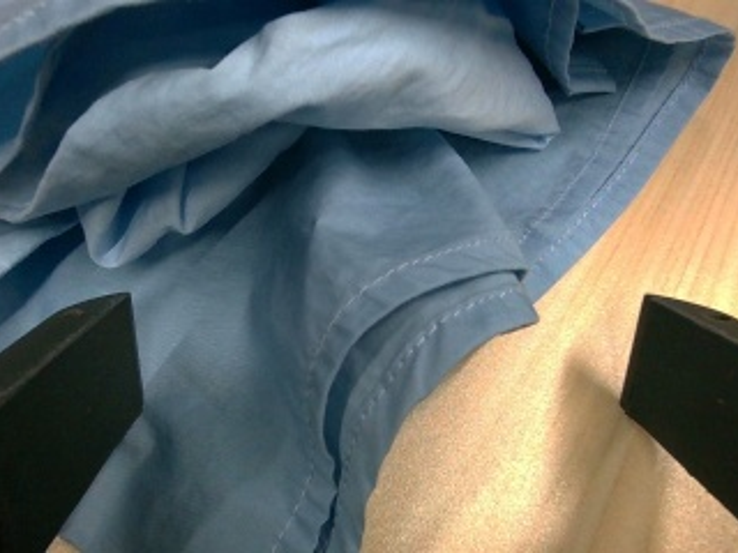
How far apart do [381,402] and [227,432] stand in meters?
0.04

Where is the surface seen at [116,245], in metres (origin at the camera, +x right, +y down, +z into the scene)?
(-0.046, -0.006, 0.088)

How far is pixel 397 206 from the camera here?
0.275 feet

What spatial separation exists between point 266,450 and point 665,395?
66mm

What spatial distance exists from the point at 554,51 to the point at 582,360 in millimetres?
62

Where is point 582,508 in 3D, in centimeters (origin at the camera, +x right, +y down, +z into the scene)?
(3.7, 4.1, 9.0)

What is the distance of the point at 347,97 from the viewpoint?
0.217 ft

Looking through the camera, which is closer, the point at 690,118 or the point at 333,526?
the point at 333,526

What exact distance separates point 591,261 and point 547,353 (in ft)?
0.08

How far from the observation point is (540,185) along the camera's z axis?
119 mm

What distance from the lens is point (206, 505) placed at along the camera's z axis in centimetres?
8.4

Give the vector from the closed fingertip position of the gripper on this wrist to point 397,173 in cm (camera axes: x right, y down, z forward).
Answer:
(0.3, -2.6, -2.5)

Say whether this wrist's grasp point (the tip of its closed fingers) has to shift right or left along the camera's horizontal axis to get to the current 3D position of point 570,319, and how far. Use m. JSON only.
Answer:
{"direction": "right", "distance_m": 0.039}

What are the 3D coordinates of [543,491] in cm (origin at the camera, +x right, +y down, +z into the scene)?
(3.1, 3.8, 9.0)

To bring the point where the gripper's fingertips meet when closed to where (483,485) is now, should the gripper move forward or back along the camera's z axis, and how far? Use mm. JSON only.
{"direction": "back", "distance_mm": 24}

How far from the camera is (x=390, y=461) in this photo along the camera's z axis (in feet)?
0.30

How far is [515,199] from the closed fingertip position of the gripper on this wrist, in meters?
0.04

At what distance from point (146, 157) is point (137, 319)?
46 mm

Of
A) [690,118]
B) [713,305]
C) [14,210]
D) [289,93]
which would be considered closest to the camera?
[289,93]

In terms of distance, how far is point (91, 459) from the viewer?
0.06 m

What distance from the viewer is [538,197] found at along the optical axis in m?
0.12

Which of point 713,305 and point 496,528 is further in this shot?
point 713,305

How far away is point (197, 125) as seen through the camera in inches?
2.35

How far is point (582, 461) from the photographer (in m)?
0.09

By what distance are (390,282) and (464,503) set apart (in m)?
0.05

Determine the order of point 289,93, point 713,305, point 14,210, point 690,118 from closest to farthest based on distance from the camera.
point 289,93
point 14,210
point 713,305
point 690,118
